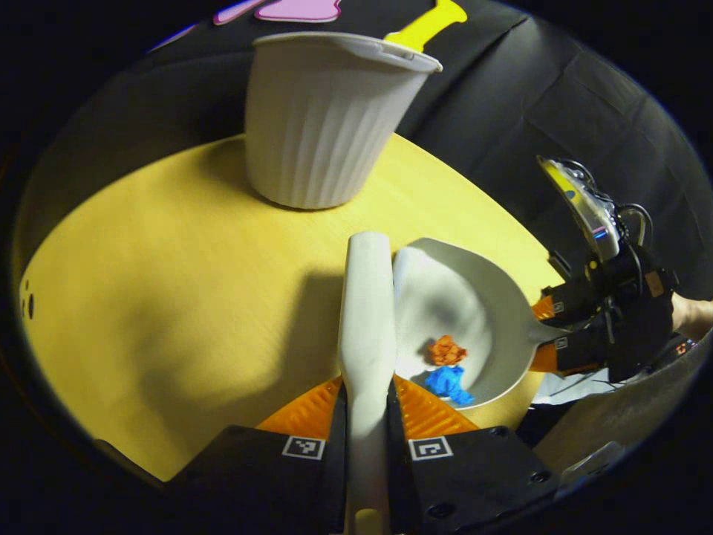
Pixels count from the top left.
Q: Is it the case that the spot at column 214, row 258 is closer to the camera than the broom located at column 367, row 297? Answer yes or no.
A: no
Q: Is it the case that the spot at column 412, row 398 is closer to the camera than the spot at column 331, row 304? Answer yes or no.
A: yes
Q: Is it the case that the spot at column 174, row 176 is closer to the camera than the spot at column 252, row 281? Answer yes or no.
A: no
Q: what's the real distance the broom located at column 367, row 297 to the spot at column 214, row 258
Answer in millimeters.
A: 194 mm
